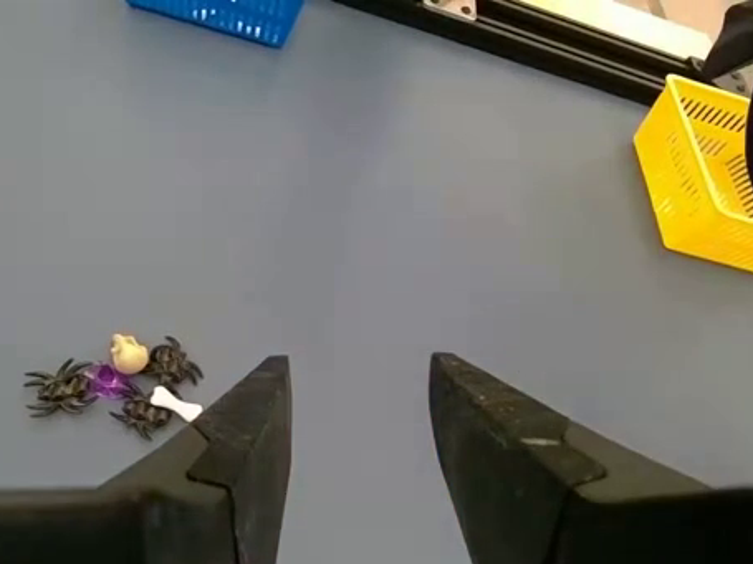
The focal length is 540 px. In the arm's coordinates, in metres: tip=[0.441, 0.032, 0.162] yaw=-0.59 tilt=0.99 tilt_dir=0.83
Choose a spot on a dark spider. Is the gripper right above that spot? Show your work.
Dark spider: at (169, 366)
Going straight down, the gripper lands at: (250, 540)
Gap right in the image ≈ -0.047 m
Gap up in the image ≈ 0.077 m
Image right, in the arm's axes = (cos(yaw), sin(yaw)) = (cos(-0.59), sin(-0.59)) = (0.831, -0.556)
Image up, in the arm's axes = (-sin(yaw), cos(yaw)) = (0.556, 0.831)
Move = gap right × image right + gap up × image up = -0.047 × (0.831, -0.556) + 0.077 × (0.556, 0.831) = (0.004, 0.090) m
New position = tip + move = (0.441, 0.032) + (0.004, 0.090) = (0.445, 0.122) m
Length of the move = √(0.004² + 0.090²) = 0.090 m
Lined up (within 0.02 m)? 0.090 ≥ 0.02, so no
